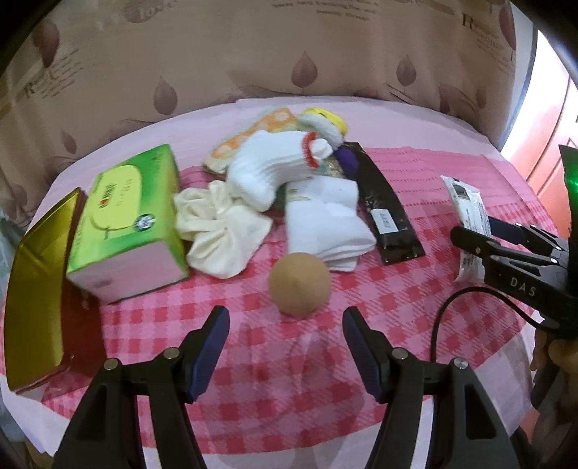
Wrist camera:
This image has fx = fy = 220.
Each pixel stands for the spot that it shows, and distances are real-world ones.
Let me check the distance from the spot at (x=430, y=140) to the spot at (x=428, y=284).
Answer:
298 millimeters
What depth does the camera see the spot at (x=263, y=157) at?
Answer:
157 millimeters
Distance of the spot at (x=316, y=272) from the lens?
Answer:
135 millimeters
